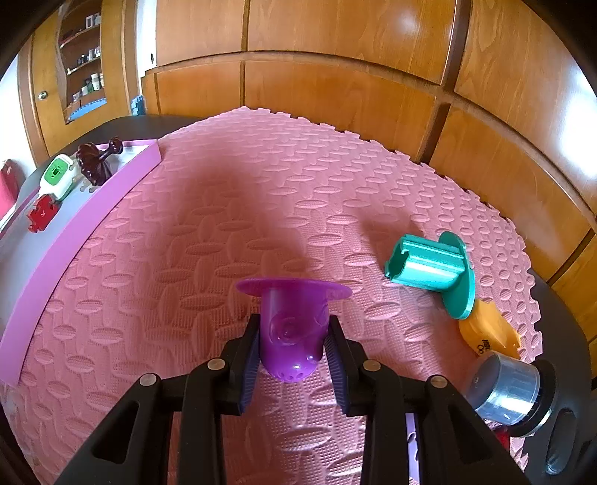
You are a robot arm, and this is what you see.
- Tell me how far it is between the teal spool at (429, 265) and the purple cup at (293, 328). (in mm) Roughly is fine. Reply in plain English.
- The real-world distance between the teal spool at (429, 265) and the purple cup at (293, 328) is approximately 97 millimeters.
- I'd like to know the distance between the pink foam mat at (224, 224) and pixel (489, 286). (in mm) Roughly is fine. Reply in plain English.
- The actual distance between the pink foam mat at (224, 224) and pixel (489, 286) is close to 253 millimeters.
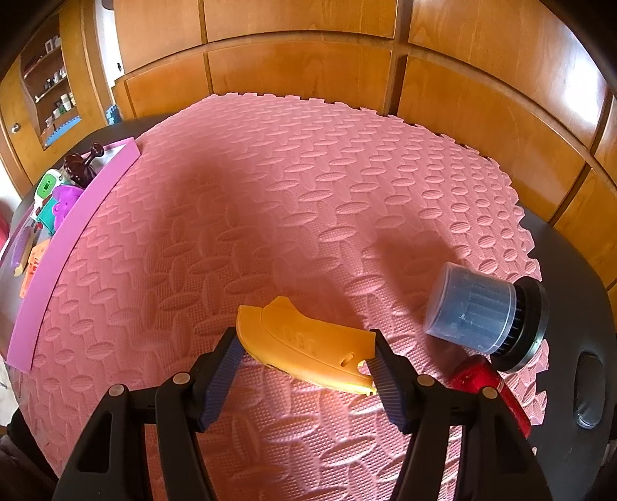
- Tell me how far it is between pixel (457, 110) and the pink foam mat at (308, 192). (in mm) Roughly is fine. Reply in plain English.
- The real-world distance between pixel (457, 110) and the pink foam mat at (308, 192) is approximately 303 millimeters.
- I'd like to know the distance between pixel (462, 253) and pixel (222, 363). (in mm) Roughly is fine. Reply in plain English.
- The actual distance between pixel (462, 253) and pixel (222, 363) is close to 183 millimeters.
